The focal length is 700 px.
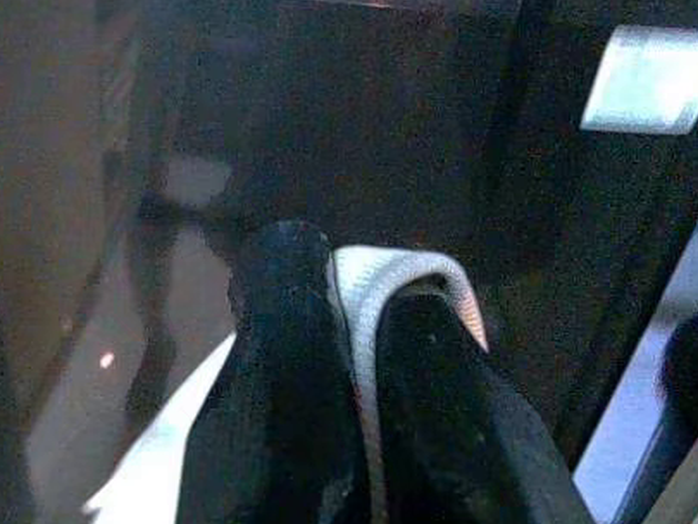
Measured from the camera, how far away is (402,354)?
7.3 cm

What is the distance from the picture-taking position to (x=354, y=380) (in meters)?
0.071

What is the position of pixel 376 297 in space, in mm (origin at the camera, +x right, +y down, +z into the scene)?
(3, 4, 81)

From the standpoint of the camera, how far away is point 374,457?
0.233 ft

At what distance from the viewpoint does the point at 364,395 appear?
0.073 m

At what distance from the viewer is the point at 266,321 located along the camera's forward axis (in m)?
0.071

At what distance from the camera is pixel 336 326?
0.242ft

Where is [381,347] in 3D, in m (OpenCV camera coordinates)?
(0.003, 0.009, 0.075)

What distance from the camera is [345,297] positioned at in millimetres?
83

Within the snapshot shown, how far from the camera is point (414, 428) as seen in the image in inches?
2.61

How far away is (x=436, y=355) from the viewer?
0.234 feet
